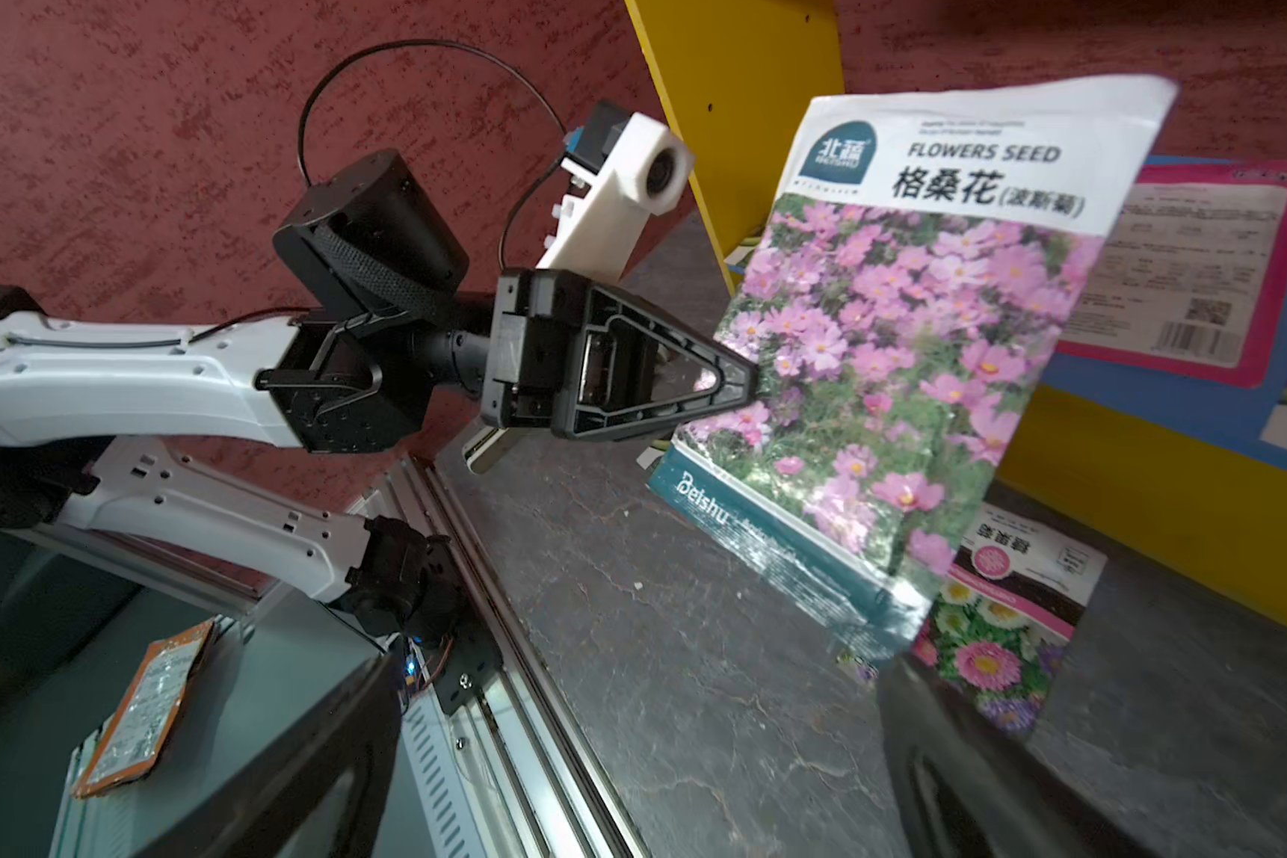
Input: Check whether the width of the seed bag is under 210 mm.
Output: Yes
